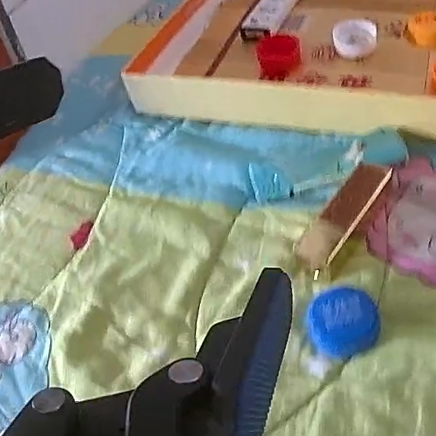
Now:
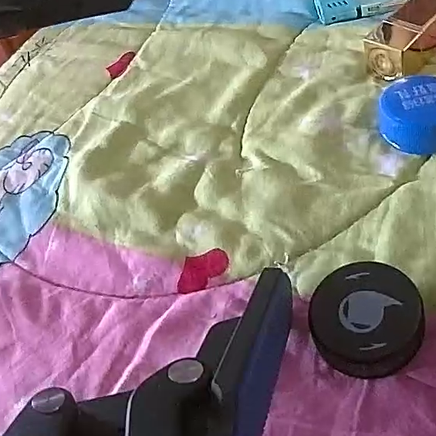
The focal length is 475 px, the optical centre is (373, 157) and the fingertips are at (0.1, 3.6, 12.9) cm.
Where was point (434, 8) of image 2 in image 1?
[359, 205]
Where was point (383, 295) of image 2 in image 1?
out of view
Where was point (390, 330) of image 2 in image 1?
out of view
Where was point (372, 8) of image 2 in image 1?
[303, 188]
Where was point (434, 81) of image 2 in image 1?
[353, 293]
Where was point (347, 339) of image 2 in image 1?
out of view
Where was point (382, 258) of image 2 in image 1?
out of view
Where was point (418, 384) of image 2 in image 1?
out of view
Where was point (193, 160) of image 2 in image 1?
[157, 353]
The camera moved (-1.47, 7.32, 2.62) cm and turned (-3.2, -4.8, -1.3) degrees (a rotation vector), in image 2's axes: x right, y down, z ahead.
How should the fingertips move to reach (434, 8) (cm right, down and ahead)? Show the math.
Same point in image 1: (359, 205)
Lens distortion: small
Without the rotation = (359, 205) rotated by (3.2, 4.8, 1.3) degrees = (398, 178)
Disparity in y = 178 - 8 = 170 px
Pixels from centre = 178 - 157 = 21 px
Depth = (focal length × move down - pixels from centre × move ahead) / disparity = (475 × 7.32 - 21 × 2.62) / 170 = (3477 - 55.02) / 170 = 3421.98 / 170 = 20.1 cm
Right of the camera ≈ 2.7 cm
Down from the camera ≈ -6.5 cm
From the fingertips = (right, down, depth) - fingertips = (2.7, -6.5, 20.1) - (0.1, 3.6, 12.9) = (2.6, -10.1, 7.2) cm
Between the fingers? no
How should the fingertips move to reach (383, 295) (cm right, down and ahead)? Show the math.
Same point in image 1: out of view, so can't triangulate
Depth by eye ≈ 11.7 cm
Right of the camera = (x - centre x) × depth / focal length = (383 - 373) × 11.7 / 475 = 0.2 cm
Down from the camera = (y - centre y) × depth / focal length = (295 - 157) × 11.7 / 475 = 3.4 cm
From the fingertips = (right, down, depth) - fingertips = (0.2, 3.4, 11.7) - (0.1, 3.6, 12.9) = (0.1, -0.2, -1.2) cm
Between the fingers? yes
